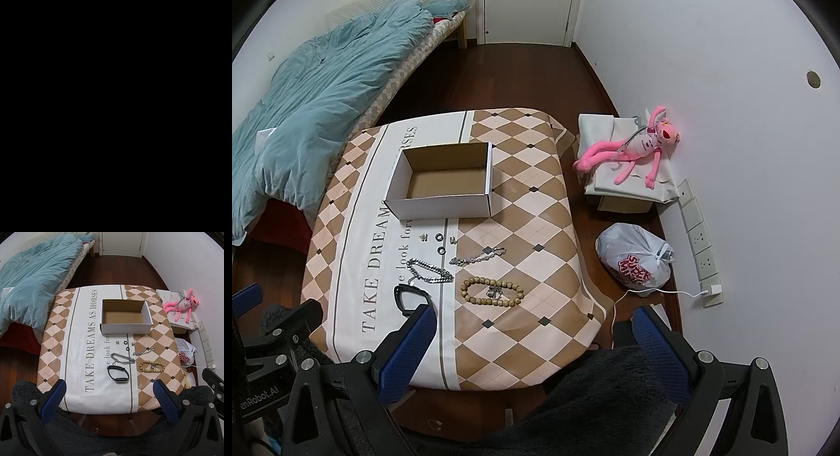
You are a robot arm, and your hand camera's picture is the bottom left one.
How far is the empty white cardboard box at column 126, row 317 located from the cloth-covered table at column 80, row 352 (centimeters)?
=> Approximately 23.6 centimeters.
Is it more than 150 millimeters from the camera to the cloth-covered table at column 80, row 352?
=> Yep.
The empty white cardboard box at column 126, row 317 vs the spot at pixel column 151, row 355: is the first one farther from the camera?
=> Yep.
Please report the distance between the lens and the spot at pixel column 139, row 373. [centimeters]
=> Approximately 34.6 centimeters.
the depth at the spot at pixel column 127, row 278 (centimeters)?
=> Approximately 129.0 centimeters.
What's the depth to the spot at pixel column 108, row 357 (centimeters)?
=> Approximately 36.6 centimeters.
